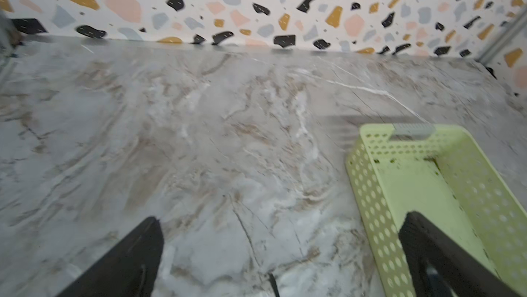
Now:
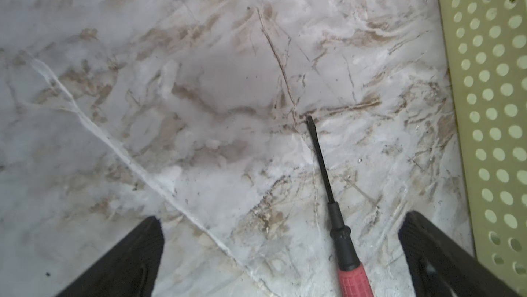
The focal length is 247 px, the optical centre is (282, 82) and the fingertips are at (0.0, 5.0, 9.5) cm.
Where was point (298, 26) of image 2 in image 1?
[258, 203]
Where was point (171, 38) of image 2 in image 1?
[170, 228]
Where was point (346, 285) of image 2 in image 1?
out of view
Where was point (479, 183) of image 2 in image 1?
[391, 291]
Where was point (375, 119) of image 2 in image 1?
[318, 267]
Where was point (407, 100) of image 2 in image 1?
[338, 247]
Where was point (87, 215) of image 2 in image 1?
out of view
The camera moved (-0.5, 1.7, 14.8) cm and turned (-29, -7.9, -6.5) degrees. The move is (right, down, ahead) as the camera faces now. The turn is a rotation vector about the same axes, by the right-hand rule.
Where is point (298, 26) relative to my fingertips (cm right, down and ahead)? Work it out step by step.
Same point in image 1: (258, 203)
Lens distortion: small, but non-square pixels can throw off triangulation
Depth by eye ≈ 22.6 cm
Right of the camera ≈ 1.5 cm
Down from the camera ≈ -4.8 cm
From the fingertips = (right, down, depth) - fingertips = (1.5, -4.8, 22.6) - (0.0, 5.0, 9.5) = (1.5, -9.8, 13.1) cm
Would the fingertips close on that exact spot? no
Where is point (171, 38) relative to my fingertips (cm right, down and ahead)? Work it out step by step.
Same point in image 1: (170, 228)
Lens distortion: small
With the camera's turn undone = (170, 228) rotated by (29, 7.9, 6.5) degrees = (214, 77)
Shift in x = 214 - 171 = 43 px
Pixels from centre = 214 - 282 = -68 px
Depth = (focal length * move right - pixels from centre * move ahead) / shift = (247 * (-0.5) - (-68) * 14.8) / 43 = (-123.5 - (-1006.4)) / 43 = 882.9 / 43 = 20.5 cm
Right of the camera ≈ -9.3 cm
Down from the camera ≈ -3.5 cm
From the fingertips = (right, down, depth) - fingertips = (-9.3, -3.5, 20.5) - (0.0, 5.0, 9.5) = (-9.3, -8.5, 11.0) cm
Would the fingertips close on that exact spot? no
